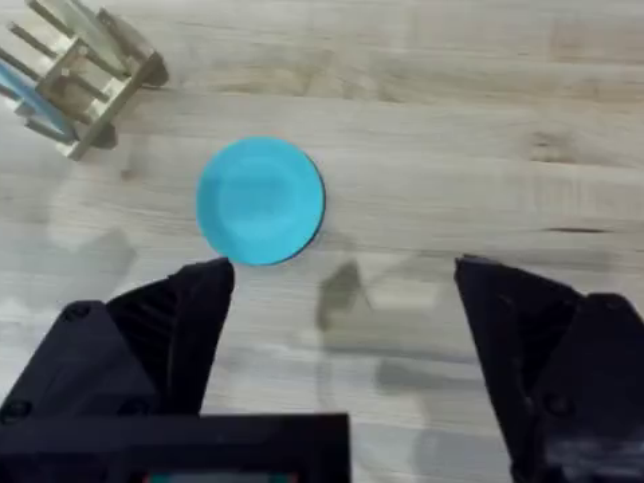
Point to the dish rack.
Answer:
(82, 67)

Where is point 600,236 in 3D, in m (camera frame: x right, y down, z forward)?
(0.236, -0.004, 0.408)

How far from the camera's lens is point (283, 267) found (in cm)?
43.5

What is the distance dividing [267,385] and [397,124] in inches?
10.11

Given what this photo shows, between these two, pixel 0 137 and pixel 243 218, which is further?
pixel 0 137

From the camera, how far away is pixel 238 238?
0.437 m

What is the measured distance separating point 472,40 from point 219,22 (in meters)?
0.235

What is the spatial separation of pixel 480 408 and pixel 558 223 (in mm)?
170

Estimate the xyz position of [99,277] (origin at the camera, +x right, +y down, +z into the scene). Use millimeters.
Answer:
(-201, 32, 454)

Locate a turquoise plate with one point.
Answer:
(262, 200)

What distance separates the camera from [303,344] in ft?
1.405

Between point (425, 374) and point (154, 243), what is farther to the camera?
point (154, 243)

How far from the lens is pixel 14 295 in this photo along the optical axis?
1.512 ft

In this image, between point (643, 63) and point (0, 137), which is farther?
point (0, 137)

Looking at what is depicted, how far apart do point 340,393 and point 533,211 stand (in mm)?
228

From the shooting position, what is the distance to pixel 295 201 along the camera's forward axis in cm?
43.3

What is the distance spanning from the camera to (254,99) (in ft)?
1.480

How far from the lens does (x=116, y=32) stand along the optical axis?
0.472 m

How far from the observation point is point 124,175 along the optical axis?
18.08 inches
